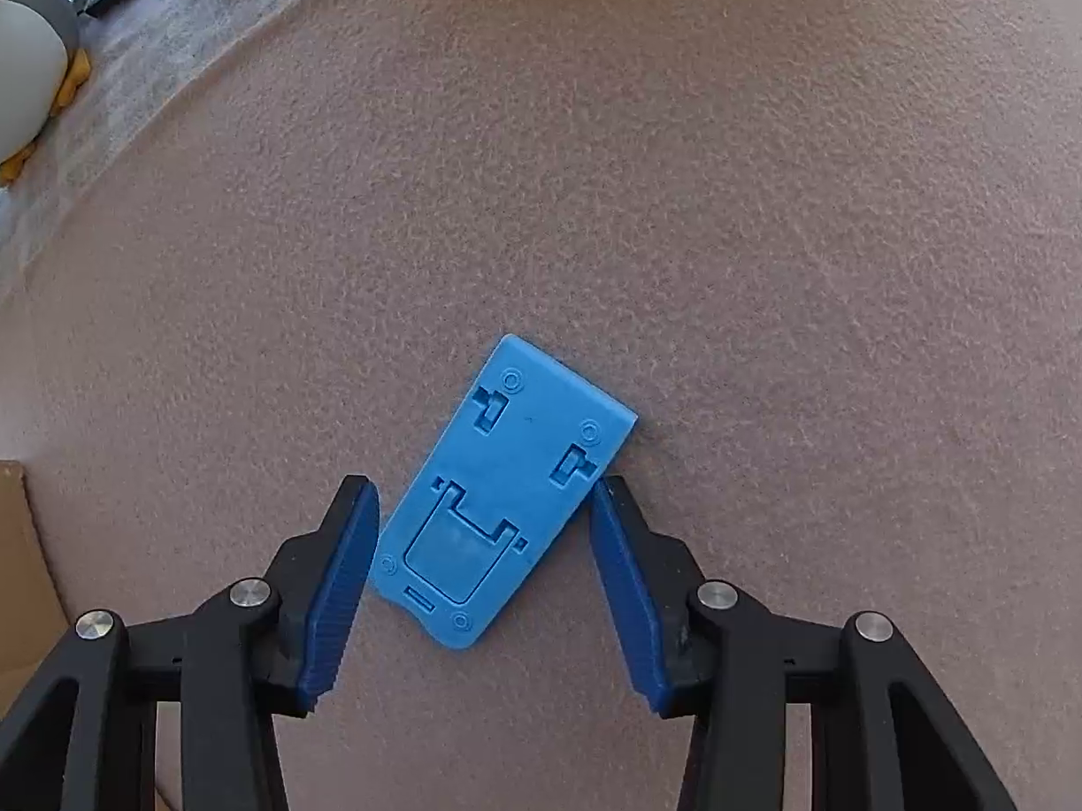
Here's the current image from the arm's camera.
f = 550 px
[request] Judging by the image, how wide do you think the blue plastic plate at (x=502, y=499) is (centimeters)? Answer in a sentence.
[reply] The breadth of the blue plastic plate at (x=502, y=499) is about 3.6 cm.
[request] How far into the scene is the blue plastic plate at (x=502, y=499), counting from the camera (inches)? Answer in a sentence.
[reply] Measured from the camera, the blue plastic plate at (x=502, y=499) is 4.9 in away.
